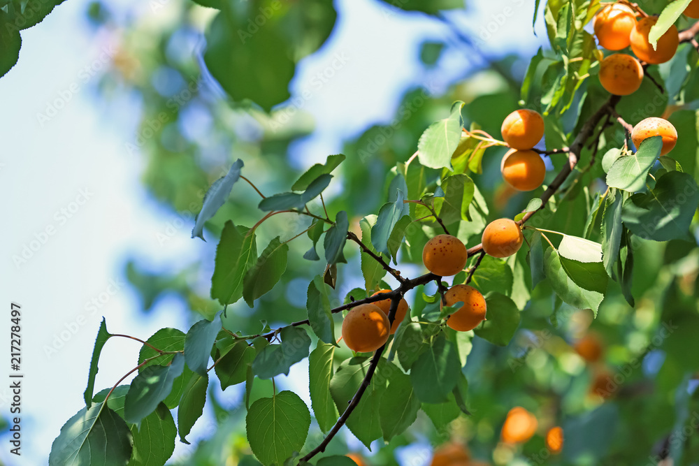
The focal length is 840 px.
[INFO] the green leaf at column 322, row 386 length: 78 millimeters
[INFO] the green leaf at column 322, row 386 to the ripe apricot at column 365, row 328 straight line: 109 millimeters
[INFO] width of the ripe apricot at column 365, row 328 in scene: 39 millimeters
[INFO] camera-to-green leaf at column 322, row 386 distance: 725 millimeters
